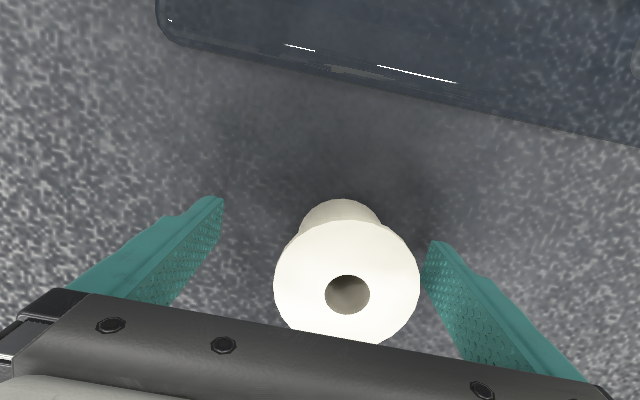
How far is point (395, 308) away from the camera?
154 mm

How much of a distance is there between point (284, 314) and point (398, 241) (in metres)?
0.062

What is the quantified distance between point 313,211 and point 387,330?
0.241 ft

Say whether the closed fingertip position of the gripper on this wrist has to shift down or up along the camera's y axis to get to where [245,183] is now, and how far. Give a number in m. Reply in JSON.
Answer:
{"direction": "up", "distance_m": 0.031}

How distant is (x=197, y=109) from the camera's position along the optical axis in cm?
18.6

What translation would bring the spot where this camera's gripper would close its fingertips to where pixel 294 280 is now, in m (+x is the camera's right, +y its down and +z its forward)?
(-0.014, 0.014, -0.034)

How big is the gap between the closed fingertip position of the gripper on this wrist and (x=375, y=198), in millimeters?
40

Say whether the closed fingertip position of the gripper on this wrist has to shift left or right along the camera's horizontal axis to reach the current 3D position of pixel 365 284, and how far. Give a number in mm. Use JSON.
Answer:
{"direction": "right", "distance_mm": 19}

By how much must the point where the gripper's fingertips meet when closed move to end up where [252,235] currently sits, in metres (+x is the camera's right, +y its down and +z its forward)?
(-0.043, 0.000, 0.022)

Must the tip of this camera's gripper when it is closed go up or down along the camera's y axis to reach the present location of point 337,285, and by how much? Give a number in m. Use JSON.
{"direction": "down", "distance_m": 0.022}

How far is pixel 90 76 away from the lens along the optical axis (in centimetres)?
18.2

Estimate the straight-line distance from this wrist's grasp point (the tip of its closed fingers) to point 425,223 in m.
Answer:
0.063

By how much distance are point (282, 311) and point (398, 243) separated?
6.1 centimetres

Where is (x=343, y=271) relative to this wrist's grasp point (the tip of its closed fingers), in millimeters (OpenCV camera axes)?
(7, 9, -38)

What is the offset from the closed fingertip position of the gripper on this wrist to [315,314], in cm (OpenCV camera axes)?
(-0.5, 3.0, -3.0)

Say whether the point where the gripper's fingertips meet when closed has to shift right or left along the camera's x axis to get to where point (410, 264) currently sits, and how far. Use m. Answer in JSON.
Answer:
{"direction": "right", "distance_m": 0.037}

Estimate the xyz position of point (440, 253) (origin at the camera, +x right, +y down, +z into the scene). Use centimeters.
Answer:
(5.9, 2.6, 16.9)

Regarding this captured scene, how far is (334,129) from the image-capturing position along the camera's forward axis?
18.8cm

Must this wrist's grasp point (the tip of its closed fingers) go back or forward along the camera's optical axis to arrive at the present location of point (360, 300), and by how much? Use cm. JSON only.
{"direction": "back", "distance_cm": 2.6}

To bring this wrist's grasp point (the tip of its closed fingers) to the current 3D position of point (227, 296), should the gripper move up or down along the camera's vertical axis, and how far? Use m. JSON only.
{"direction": "down", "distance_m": 0.040}
